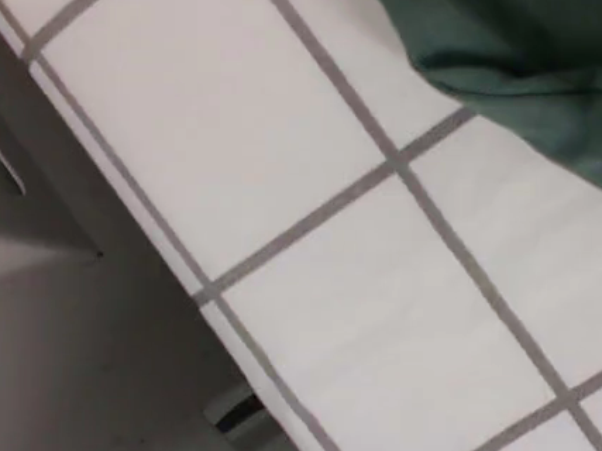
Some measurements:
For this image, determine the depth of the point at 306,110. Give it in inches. ~8.6 in
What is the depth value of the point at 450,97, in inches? ~8.1 in
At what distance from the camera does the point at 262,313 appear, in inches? ~9.0 in
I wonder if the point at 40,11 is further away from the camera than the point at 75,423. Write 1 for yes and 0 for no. 0
